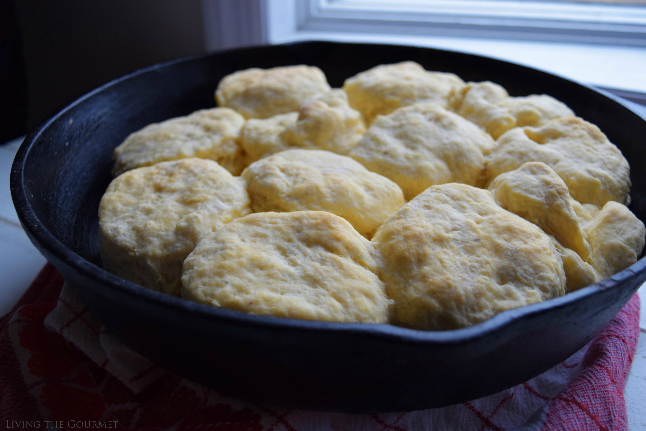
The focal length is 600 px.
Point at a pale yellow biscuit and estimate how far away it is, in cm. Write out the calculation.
Pixel: (288, 269)
Endpoints: (185, 261), (381, 281)
Size in pixels = √((381 − 185)² + (281 − 261)²) = 197 px
Actual size ≈ 7.0 cm
Distance = focal length × actual size / size in pixels = 600 × 7.0 / 197 = 21.3 cm
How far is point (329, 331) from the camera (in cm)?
17.2
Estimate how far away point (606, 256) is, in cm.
23.2
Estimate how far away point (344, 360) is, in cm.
18.0
